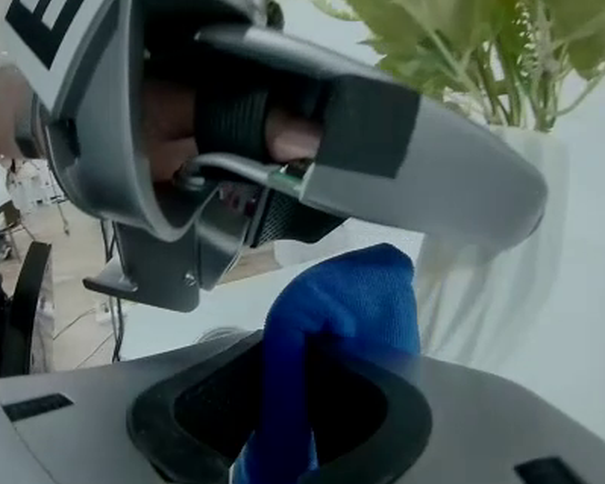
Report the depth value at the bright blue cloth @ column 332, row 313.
Roughly 0.079 m from the viewpoint.
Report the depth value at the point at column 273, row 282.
Roughly 0.343 m from the viewpoint.
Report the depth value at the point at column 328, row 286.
Roughly 0.082 m from the viewpoint.
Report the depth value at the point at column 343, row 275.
Roughly 0.085 m from the viewpoint.
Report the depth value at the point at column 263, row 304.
Roughly 0.304 m from the viewpoint.
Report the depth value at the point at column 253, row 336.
Roughly 0.081 m from the viewpoint.
